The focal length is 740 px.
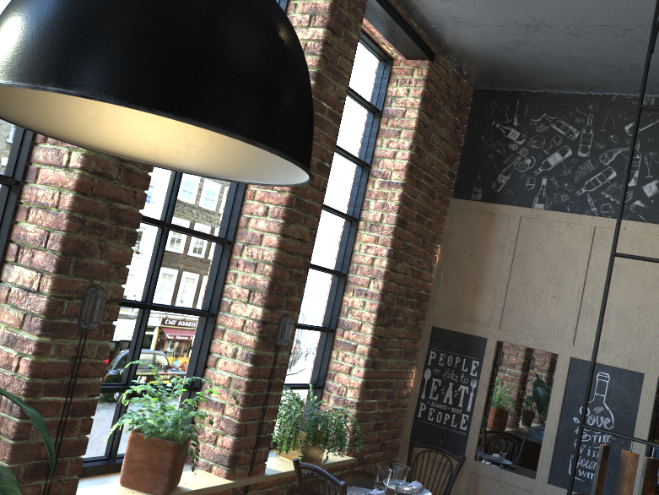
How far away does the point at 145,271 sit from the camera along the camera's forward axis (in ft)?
9.90

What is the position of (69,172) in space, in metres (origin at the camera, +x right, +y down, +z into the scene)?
(-0.82, -0.23, 2.29)

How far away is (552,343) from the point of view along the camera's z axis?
4.69 meters

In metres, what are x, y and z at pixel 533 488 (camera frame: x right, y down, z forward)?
(1.23, 1.45, 4.61)

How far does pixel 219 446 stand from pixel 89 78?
106 inches

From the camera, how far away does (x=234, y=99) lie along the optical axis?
920 mm

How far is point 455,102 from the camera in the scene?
4.94 m

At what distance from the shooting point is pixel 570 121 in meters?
4.87

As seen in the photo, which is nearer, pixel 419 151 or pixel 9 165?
pixel 9 165

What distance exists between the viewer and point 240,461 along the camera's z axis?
3330 millimetres

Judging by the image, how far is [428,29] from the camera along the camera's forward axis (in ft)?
14.2

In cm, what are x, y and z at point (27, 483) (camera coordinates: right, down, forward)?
(-94, 74, 230)

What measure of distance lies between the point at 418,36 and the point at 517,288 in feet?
5.67

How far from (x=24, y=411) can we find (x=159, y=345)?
96 cm

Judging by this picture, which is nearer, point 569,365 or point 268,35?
point 268,35

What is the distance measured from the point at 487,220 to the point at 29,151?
332 centimetres

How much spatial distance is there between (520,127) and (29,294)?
363 cm

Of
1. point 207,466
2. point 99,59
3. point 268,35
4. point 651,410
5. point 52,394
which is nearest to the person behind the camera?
point 99,59

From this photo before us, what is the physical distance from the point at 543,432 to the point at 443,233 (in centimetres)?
141

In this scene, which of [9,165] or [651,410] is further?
[651,410]

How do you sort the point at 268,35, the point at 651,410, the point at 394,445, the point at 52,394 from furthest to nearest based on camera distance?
the point at 394,445 > the point at 651,410 > the point at 52,394 > the point at 268,35

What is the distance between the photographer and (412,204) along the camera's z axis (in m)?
4.57

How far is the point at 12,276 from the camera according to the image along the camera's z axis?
2335 millimetres
